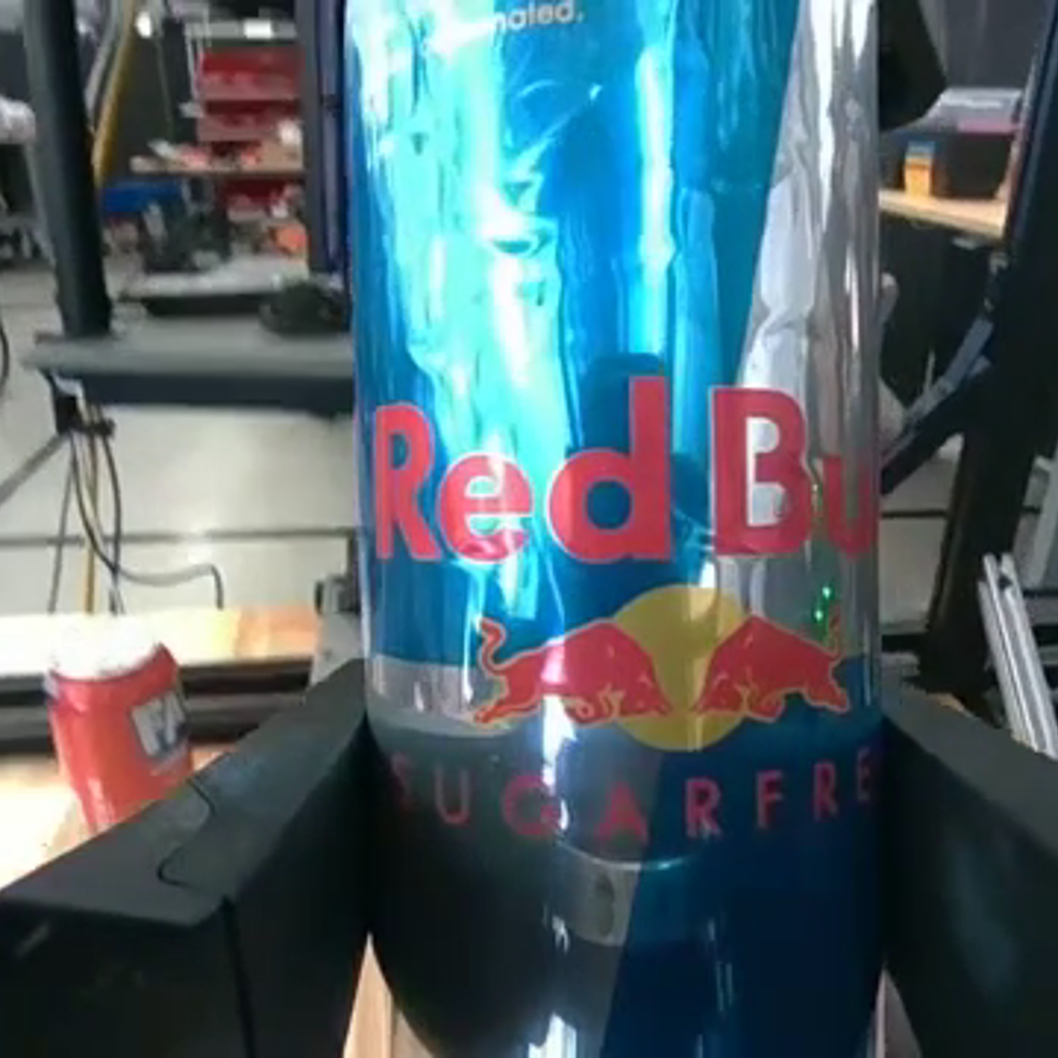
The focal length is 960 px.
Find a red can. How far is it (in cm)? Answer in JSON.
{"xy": [116, 689], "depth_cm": 47.2}
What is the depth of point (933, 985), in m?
0.080
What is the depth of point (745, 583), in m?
0.075
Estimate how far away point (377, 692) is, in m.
0.087
